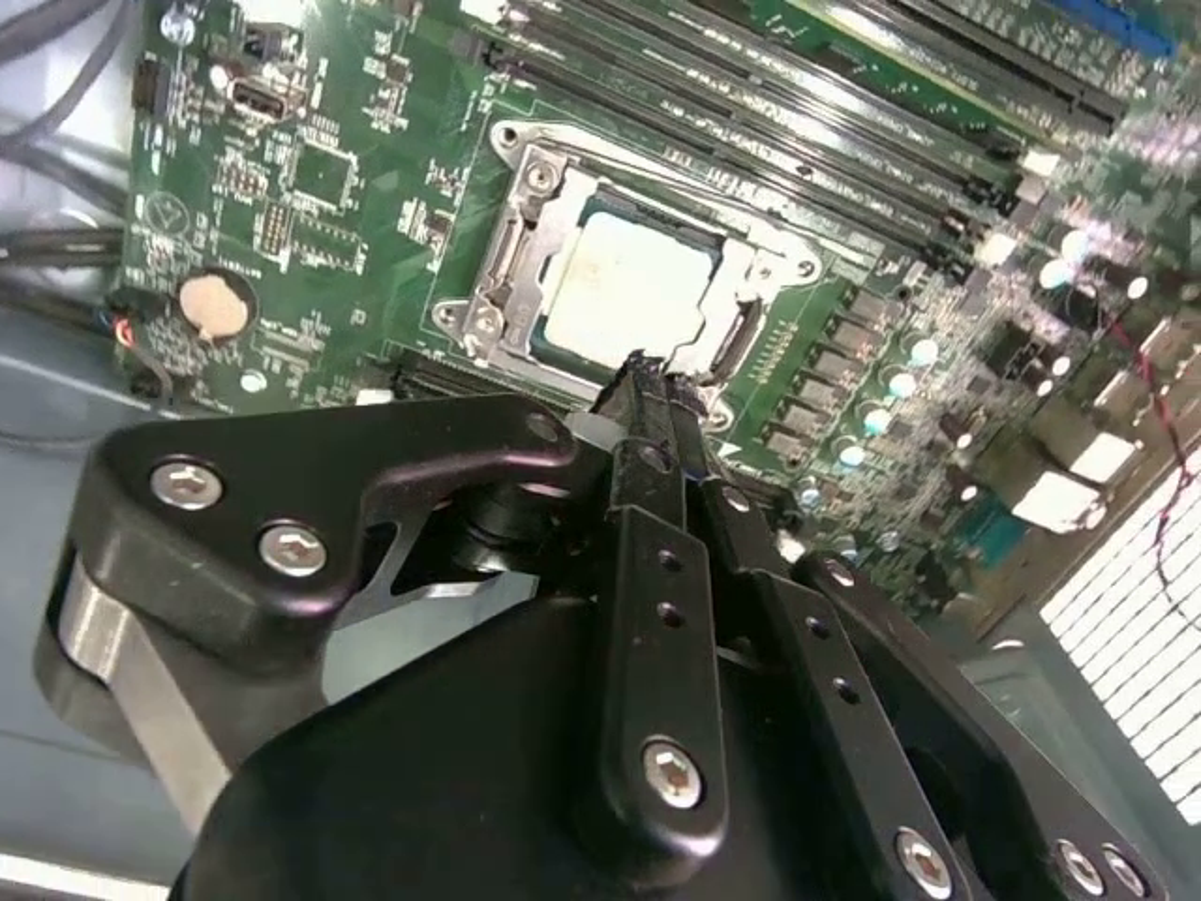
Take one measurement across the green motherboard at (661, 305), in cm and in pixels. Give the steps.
Real size ~ 31.4 cm
Opposite edges: (117, 305), (1188, 305)
Size in the image = 1188 - 117 = 1071 px
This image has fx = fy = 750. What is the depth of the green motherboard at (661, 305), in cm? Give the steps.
Depth = focal length * real size / size in the image = 750 * 31.4 / 1071 = 22.0 cm
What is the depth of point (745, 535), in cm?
11.5
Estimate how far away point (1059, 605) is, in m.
0.235
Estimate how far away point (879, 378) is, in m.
0.239
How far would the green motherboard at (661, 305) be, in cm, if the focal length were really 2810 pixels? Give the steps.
Depth = focal length * real size / size in the image = 2810 * 31.4 / 1071 = 82.4 cm
